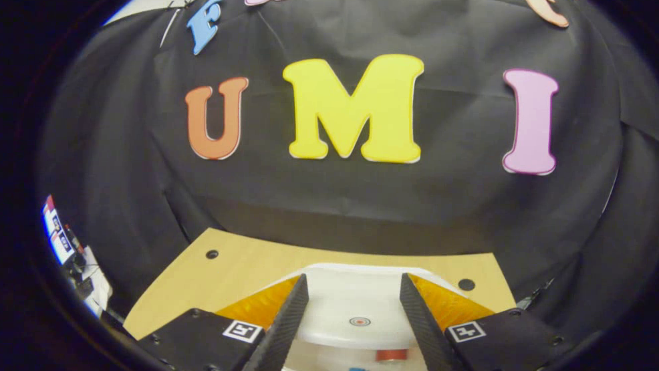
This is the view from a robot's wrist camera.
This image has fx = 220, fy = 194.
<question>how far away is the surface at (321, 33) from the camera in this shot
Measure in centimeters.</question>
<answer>42.9 cm.</answer>
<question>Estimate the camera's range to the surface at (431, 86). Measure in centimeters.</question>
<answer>40.9 cm.</answer>
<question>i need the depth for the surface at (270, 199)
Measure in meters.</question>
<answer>0.686 m.</answer>
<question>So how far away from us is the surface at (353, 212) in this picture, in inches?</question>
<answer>24.1 in.</answer>
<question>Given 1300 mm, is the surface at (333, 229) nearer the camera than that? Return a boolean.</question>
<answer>True</answer>
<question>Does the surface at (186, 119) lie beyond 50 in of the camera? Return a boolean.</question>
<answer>False</answer>
